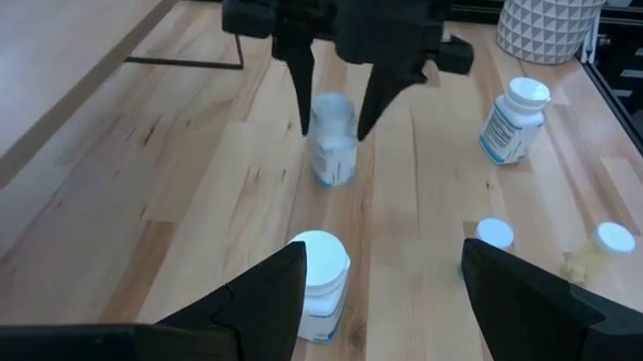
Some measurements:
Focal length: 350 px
Input: Would the white bottle near (x=516, y=116) need a longer hook than the small white-capped medicine bottle near (x=328, y=256) to pull it in to the camera?
Output: Yes.
Input: With scissors working down from the picture's top, which of the white bottle near (x=516, y=116) or the small pale bottle near (x=610, y=245) do they reach first?
Output: The white bottle.
Input: Suppose I rotate this shot 90° counterclockwise to make it portrait. Will the white bottle near (x=516, y=116) sit higher or lower in the frame than the small white-capped medicine bottle near (x=328, y=256)?
Output: Higher.
Input: To bring the white bottle near (x=516, y=116) toward the small white-capped medicine bottle near (x=328, y=256), should the gripper drag it leftward in the image?
Output: Yes.
Input: Someone says the white bottle near (x=516, y=116) is farther from the camera than the small white-capped medicine bottle near (x=328, y=256). Are they right?
Output: Yes.
Input: Suppose you trimmed away the left half of the picture. Would most of the small pale bottle near (x=610, y=245) remain?
Output: Yes.
